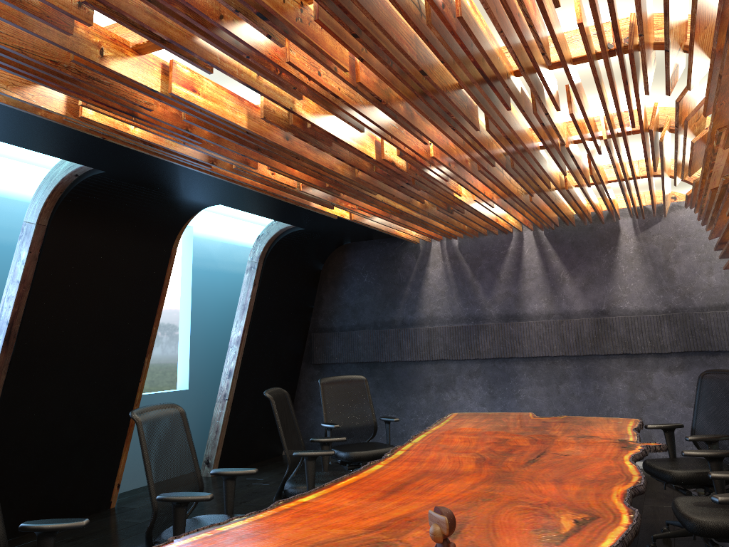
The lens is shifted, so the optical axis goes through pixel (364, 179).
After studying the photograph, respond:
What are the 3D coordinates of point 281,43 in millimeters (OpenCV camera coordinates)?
(-394, -649, 2966)

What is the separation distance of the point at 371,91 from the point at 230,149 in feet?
4.57

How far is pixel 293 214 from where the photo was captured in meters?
7.26

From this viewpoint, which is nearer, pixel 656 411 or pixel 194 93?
pixel 194 93

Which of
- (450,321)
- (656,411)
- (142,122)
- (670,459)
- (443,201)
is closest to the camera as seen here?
(142,122)

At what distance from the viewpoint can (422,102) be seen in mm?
3914

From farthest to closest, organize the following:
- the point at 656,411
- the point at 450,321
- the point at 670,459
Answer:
the point at 450,321, the point at 656,411, the point at 670,459

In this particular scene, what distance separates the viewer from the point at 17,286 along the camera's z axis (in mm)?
5312

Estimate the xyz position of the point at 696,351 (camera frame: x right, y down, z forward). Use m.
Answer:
(3.89, 2.01, 7.31)

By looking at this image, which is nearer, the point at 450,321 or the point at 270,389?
the point at 270,389

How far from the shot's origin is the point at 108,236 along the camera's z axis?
6.04m

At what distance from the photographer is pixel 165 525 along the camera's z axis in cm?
352

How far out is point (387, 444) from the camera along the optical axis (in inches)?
245

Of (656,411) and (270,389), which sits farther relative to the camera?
(656,411)

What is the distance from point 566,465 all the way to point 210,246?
22.1 feet

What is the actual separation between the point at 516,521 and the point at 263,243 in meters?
6.18

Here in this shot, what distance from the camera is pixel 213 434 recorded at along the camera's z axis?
8.00 m

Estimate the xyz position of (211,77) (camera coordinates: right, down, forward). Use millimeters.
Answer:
(-1181, -787, 4827)

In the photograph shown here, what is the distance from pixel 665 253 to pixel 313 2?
257 inches

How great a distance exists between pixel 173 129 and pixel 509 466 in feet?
9.45

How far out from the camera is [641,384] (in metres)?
7.50

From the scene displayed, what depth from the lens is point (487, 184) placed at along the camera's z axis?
5772 millimetres

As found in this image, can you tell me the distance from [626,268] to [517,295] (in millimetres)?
1411
